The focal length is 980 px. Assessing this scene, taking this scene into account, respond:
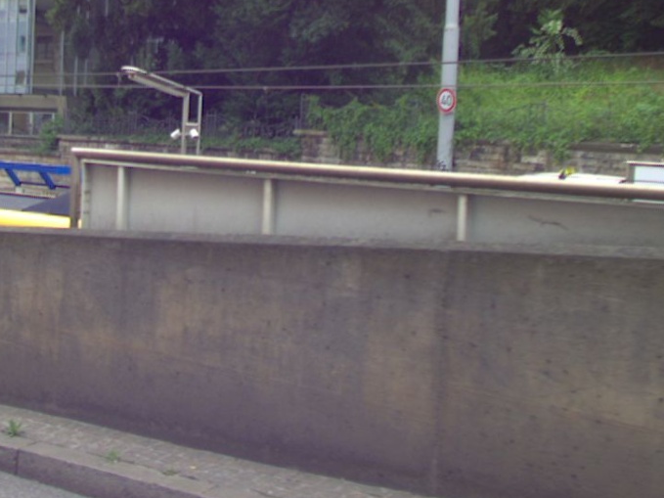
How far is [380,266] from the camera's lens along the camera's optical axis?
14.2ft

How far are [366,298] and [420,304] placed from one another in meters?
0.27

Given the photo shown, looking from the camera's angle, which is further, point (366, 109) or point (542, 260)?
point (366, 109)

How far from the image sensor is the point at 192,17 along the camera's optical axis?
2902 cm

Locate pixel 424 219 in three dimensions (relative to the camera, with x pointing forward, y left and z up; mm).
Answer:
(4596, -405, 135)

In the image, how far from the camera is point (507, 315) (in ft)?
13.4

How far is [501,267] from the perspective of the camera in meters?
4.10

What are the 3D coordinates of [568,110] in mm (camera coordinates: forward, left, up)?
(24651, -5535, 3272)

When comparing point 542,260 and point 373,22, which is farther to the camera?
point 373,22

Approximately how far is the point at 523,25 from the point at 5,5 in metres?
17.7

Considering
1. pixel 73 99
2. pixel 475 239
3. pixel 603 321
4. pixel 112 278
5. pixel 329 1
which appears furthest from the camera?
pixel 73 99

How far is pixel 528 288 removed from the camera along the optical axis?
4.04 metres

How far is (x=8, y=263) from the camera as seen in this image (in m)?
5.61

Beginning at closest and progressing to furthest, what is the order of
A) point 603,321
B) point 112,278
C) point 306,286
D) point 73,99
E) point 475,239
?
point 603,321 → point 475,239 → point 306,286 → point 112,278 → point 73,99

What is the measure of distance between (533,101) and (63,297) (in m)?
20.4

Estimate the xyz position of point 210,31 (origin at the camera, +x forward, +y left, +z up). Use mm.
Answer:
(29692, 3711, 6520)

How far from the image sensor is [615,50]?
32.7 m

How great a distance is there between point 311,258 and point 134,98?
29698mm

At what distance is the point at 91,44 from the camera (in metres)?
31.4

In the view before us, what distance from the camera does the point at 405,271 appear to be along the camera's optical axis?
4.29m

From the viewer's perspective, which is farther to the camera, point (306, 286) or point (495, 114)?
point (495, 114)

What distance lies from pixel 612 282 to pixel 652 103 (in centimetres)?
2034

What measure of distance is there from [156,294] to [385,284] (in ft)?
4.27
